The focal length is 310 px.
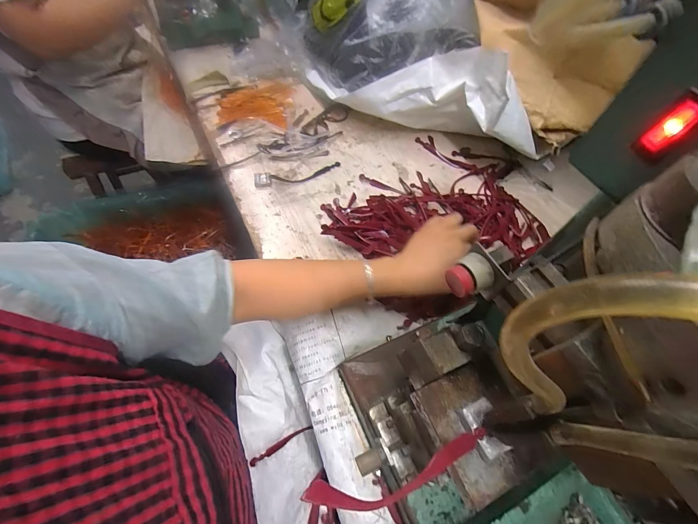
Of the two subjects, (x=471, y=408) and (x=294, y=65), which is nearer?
(x=471, y=408)

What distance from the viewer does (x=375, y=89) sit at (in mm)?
579

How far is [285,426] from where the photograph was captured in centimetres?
43.6

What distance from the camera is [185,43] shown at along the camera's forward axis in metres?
0.762

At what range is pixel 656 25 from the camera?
13.3cm

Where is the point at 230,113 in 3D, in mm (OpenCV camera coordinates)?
(-249, -311, 658)

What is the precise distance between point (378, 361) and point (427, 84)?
1.574ft

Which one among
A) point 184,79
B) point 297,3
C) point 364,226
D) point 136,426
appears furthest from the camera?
point 297,3

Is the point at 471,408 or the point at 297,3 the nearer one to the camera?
the point at 471,408

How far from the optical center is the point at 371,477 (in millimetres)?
367

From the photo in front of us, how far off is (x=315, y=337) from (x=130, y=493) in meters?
0.255

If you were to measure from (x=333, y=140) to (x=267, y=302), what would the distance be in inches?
15.99

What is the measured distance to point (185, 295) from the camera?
0.962 feet

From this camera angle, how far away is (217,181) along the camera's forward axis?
3.393ft

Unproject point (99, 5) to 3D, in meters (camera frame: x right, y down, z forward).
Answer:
(-0.480, -0.493, 0.601)

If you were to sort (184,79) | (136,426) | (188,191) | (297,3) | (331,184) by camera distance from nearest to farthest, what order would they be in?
(136,426) < (331,184) < (184,79) < (297,3) < (188,191)

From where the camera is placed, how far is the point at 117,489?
0.633 ft

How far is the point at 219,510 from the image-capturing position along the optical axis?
25.1cm

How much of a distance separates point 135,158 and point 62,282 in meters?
0.770

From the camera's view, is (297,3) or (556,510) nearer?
(556,510)

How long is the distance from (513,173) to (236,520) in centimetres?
69.6

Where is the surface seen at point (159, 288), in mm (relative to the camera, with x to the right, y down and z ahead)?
(-165, 23, 272)

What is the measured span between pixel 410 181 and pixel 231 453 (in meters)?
0.521
